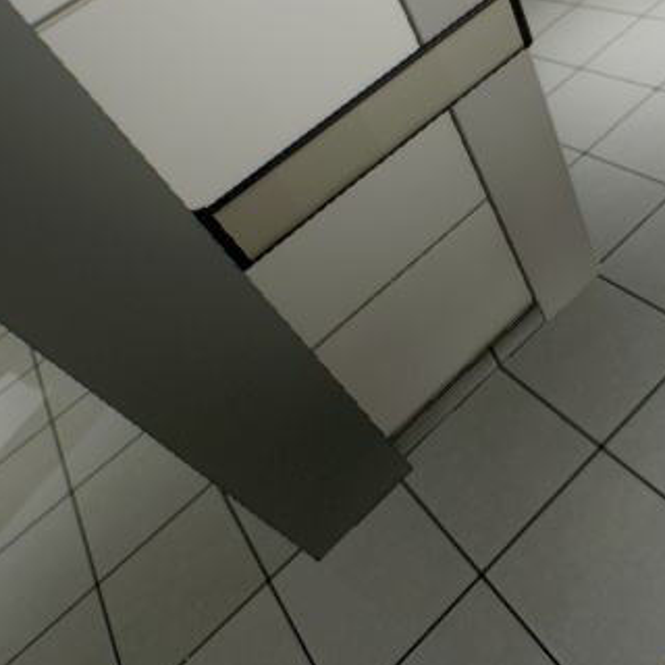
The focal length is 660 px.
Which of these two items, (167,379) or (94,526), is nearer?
(167,379)

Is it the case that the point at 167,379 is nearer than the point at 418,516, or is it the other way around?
the point at 167,379

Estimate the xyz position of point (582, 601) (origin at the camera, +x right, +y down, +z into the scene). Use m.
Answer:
(0.66, 0.69, 1.73)

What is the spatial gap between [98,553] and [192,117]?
6.09 feet

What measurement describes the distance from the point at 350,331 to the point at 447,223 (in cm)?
42

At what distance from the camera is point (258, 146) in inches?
60.3

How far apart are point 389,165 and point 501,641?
1.27 meters

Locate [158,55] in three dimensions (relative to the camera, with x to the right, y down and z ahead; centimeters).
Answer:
(-34, -56, 135)

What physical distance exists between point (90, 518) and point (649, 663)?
209 centimetres

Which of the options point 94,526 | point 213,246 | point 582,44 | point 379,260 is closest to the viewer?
point 213,246

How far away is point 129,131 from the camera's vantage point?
55.2 inches

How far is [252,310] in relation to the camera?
165 centimetres

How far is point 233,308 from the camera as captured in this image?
1.63 metres

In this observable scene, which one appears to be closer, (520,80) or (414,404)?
(520,80)

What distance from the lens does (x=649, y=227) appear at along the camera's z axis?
2.31 meters

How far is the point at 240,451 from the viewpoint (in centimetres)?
185

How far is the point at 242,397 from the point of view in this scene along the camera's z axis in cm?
177

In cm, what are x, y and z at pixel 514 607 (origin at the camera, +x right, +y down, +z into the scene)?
(50, 72, 182)

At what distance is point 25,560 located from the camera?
2.90 metres

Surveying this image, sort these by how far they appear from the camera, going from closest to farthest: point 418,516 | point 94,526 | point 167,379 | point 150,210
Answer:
1. point 150,210
2. point 167,379
3. point 418,516
4. point 94,526

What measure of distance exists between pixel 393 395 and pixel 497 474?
0.40m

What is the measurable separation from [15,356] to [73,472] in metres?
1.13

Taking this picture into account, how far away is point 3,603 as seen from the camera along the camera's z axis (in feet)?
9.24
